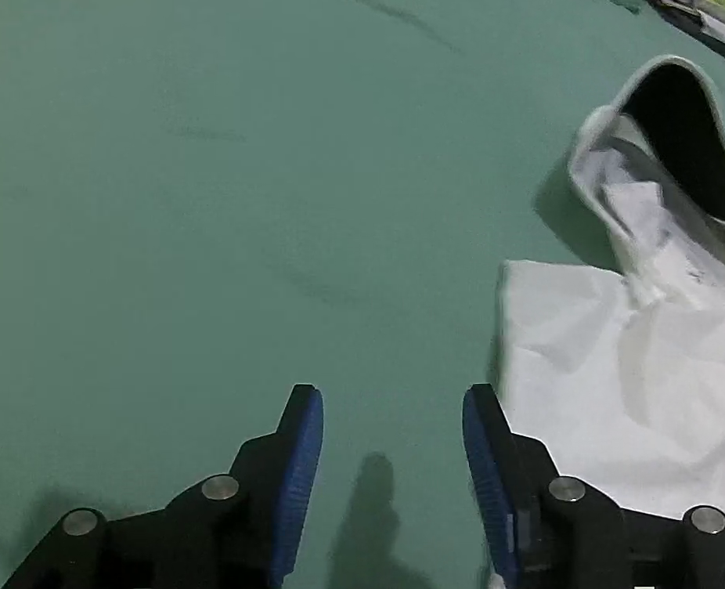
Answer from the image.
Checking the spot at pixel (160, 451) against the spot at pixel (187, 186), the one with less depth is the spot at pixel (160, 451).
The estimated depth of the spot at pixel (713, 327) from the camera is 230 millimeters.
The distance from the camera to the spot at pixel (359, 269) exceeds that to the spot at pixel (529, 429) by 39 millimeters.
